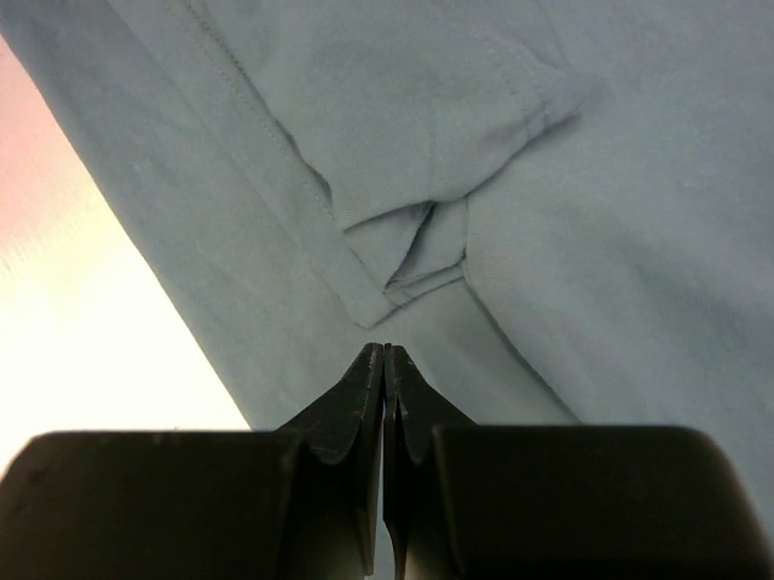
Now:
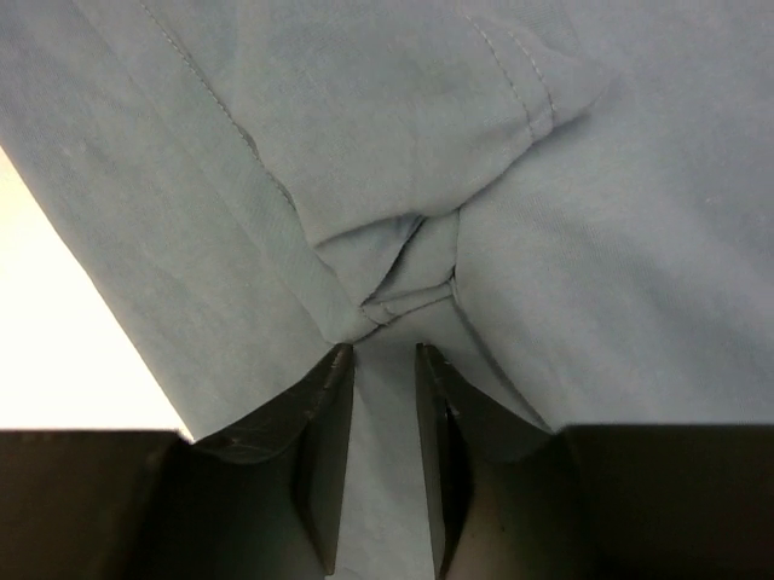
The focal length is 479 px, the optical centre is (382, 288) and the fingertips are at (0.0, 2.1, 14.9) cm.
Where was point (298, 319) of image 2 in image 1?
[328, 303]
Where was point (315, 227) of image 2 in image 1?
[346, 213]
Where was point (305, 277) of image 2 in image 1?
[334, 264]
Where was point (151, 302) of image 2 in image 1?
[205, 292]
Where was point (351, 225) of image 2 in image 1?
[377, 211]
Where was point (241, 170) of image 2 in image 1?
[279, 176]
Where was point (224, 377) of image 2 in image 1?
[266, 357]
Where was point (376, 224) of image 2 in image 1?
[398, 210]
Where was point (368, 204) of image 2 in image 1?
[392, 192]
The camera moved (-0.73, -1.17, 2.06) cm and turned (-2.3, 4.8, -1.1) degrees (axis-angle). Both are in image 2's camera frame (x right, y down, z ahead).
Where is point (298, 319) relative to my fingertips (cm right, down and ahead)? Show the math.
In image 1: (328, 303)
Lens distortion: small
Corrected for the turn = (328, 303) rotated by (2.3, -4.8, 1.1) degrees = (287, 282)
Shift in y = 282 - 319 = -37 px
Pixels from centre = 282 - 288 = -6 px
Depth = (focal length × move down - pixels from centre × move ahead) / shift = (479 × (-1.17) - (-6) × 2.06) / (-37) = (-560.43 - (-12.36)) / (-37) = -548.07 / (-37) = 14.8 cm
Right of the camera = (x - centre x) × depth / focal length = (298 - 382) × 14.8 / 479 = -2.6 cm
Down from the camera = (y - centre y) × depth / focal length = (319 - 288) × 14.8 / 479 = 1.0 cm
Offset = (right, down, depth) - fingertips = (-2.6, 1.0, 14.8) - (0.0, 2.1, 14.9) = (-2.6, -1.1, -0.1) cm
Between the fingers? maybe
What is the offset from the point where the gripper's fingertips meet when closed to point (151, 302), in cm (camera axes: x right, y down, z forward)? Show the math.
In image 1: (205, 292)
Lens distortion: small
Corrected for the turn = (205, 292) rotated by (2.3, -4.8, 1.1) degrees = (158, 269)
Shift in y = 269 - 302 = -33 px
Pixels from centre = 269 - 288 = -19 px
Depth = (focal length × move down - pixels from centre × move ahead) / shift = (479 × (-1.17) - (-19) × 2.06) / (-33) = (-560.43 - (-39.14)) / (-33) = -521.29 / (-33) = 15.8 cm
Right of the camera = (x - centre x) × depth / focal length = (151 - 382) × 15.8 / 479 = -7.6 cm
Down from the camera = (y - centre y) × depth / focal length = (302 - 288) × 15.8 / 479 = 0.5 cm
Offset = (right, down, depth) - fingertips = (-7.6, 0.5, 15.8) - (0.0, 2.1, 14.9) = (-7.6, -1.6, 0.9) cm
Between the fingers? no
